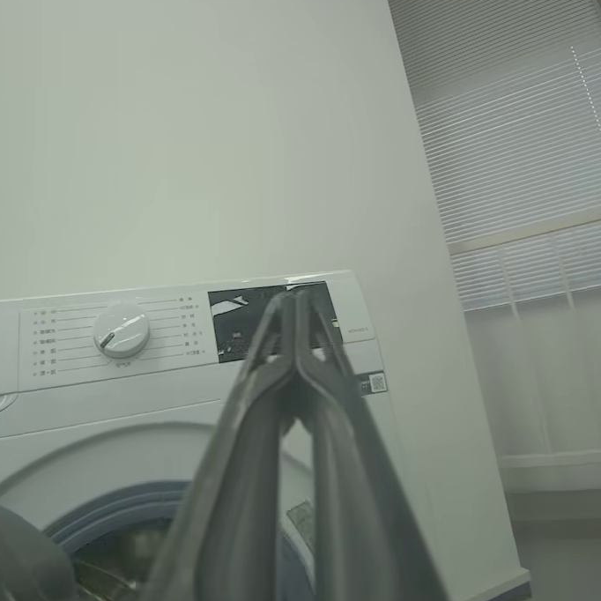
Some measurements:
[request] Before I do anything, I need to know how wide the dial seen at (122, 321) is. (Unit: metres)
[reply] about 0.056 m
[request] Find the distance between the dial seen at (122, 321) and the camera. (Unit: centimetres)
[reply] about 44.3 cm
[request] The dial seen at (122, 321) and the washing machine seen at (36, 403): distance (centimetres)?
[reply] about 10.8 cm
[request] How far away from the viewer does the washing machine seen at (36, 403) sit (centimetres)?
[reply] about 40.7 cm
